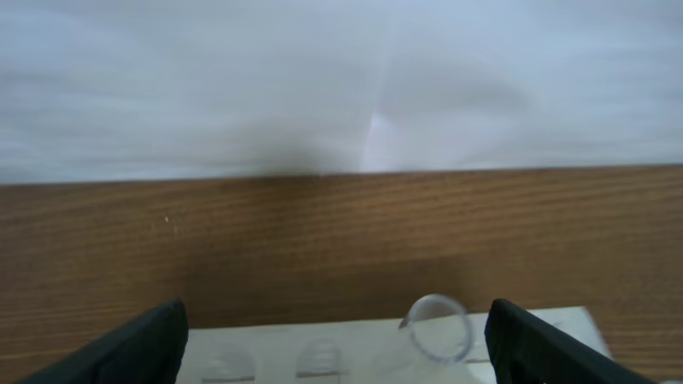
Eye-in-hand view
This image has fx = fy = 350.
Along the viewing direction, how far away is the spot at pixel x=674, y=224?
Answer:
around 275 mm
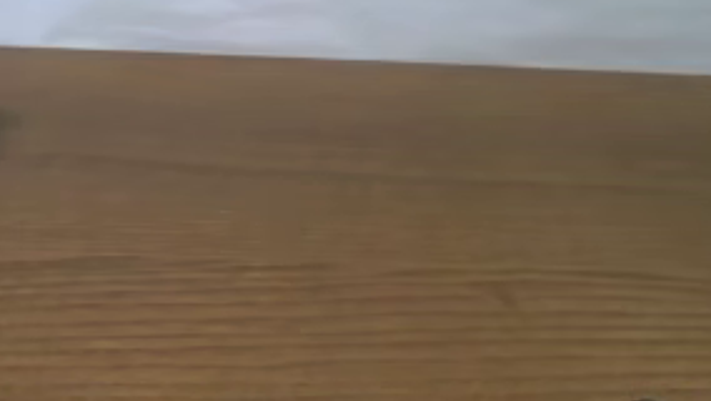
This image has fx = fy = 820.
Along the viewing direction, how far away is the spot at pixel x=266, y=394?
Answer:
around 336 mm
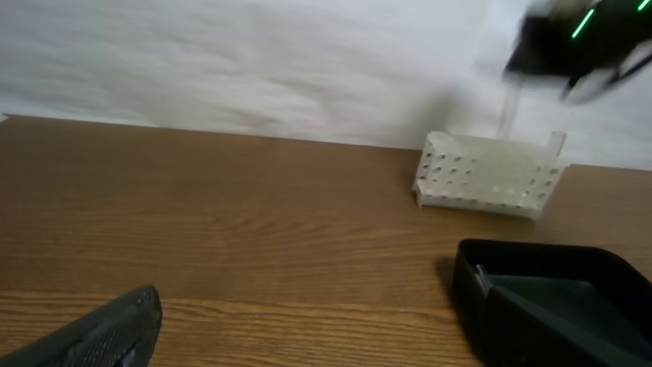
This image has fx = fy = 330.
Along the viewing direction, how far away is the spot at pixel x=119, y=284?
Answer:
around 303 mm
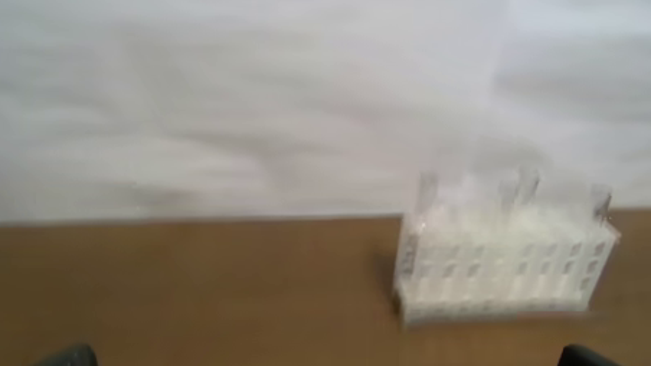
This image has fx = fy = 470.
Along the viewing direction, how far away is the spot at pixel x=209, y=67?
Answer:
around 483 mm
